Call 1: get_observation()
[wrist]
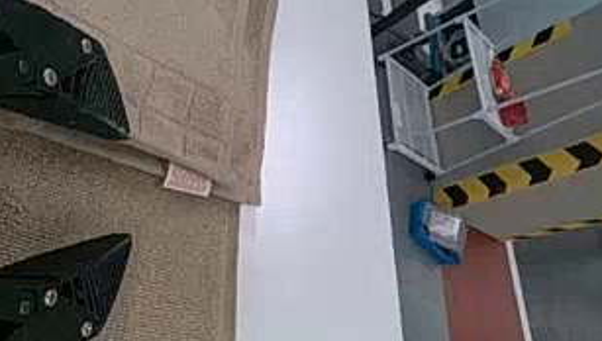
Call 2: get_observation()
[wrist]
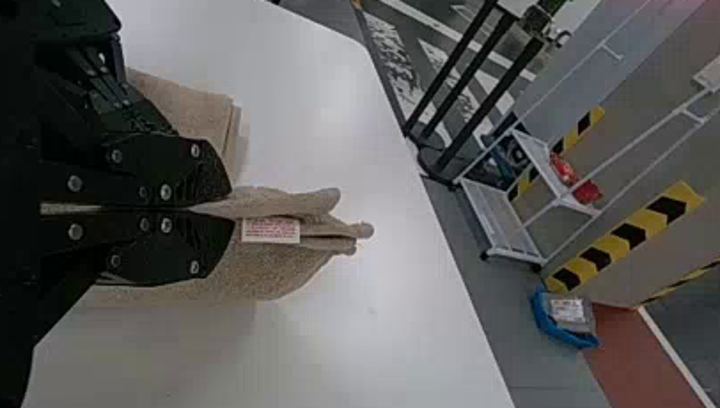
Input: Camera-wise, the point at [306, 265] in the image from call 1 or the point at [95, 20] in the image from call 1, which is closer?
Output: The point at [95, 20] in the image from call 1
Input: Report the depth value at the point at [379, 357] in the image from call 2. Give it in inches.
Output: ~12.6 inches
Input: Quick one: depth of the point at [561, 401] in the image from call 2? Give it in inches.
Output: ~60.9 inches
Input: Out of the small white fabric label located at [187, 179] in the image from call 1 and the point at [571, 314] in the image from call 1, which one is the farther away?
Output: The point at [571, 314] in the image from call 1
